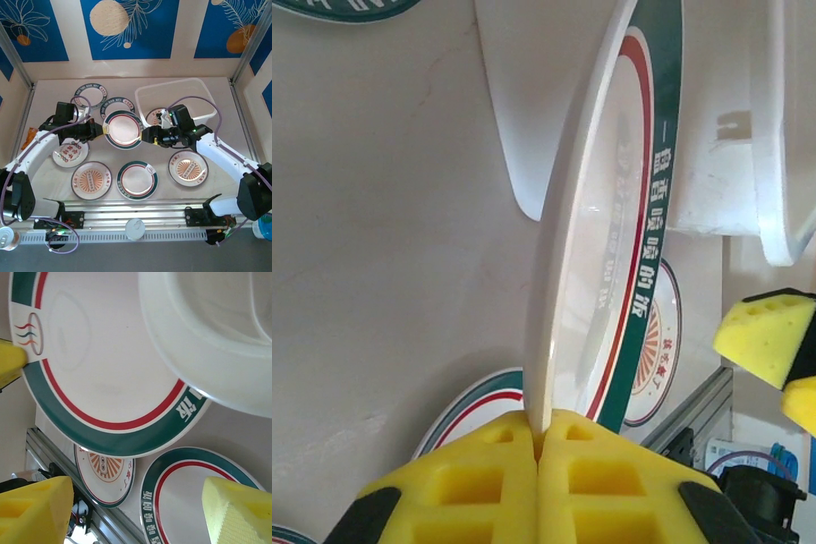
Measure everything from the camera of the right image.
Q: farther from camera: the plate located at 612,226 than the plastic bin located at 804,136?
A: no
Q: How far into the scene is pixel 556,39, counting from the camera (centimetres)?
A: 34.9 centimetres
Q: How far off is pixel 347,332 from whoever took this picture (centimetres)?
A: 22.8 centimetres
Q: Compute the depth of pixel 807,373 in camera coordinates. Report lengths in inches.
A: 10.2 inches
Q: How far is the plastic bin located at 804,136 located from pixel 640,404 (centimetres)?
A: 31.6 centimetres
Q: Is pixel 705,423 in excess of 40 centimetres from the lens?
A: yes
